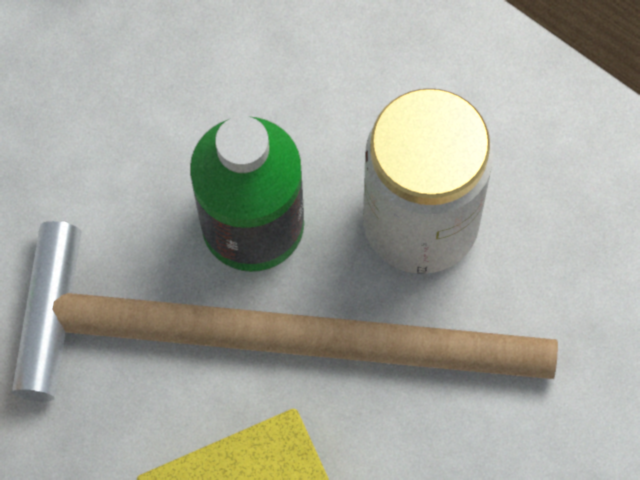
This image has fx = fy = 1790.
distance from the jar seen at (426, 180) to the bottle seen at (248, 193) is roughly eleven centimetres
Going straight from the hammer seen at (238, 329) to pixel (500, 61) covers twenty-six centimetres.
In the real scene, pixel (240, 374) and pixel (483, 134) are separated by twenty-two centimetres, point to point.
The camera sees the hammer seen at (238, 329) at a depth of one hundred ten centimetres.
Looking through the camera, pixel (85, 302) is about one hundred eleven centimetres away.
